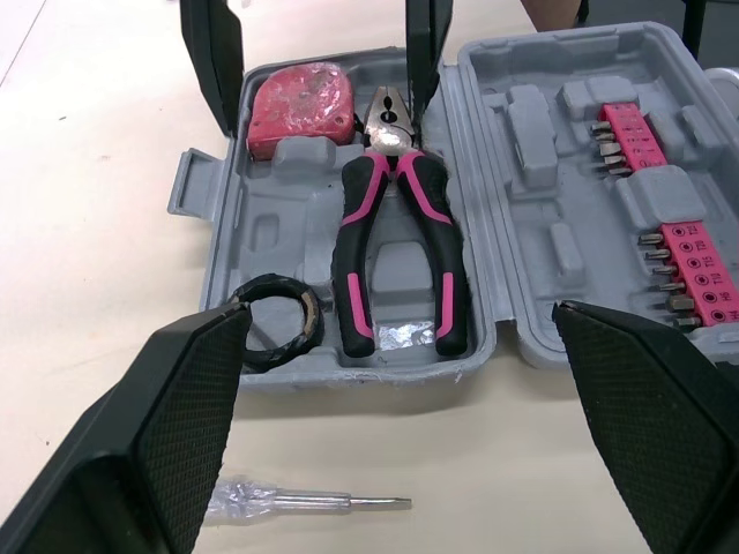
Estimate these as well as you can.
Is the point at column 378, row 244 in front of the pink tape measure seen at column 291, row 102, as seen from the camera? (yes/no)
yes
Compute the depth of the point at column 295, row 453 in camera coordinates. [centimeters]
Somewhere near 17.7 cm.
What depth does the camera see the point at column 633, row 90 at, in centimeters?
I'd estimate 22.4 cm.
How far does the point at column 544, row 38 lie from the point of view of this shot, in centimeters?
Maybe 25.3 cm.
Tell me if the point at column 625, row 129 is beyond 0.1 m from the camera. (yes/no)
yes
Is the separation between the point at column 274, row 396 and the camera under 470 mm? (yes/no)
yes
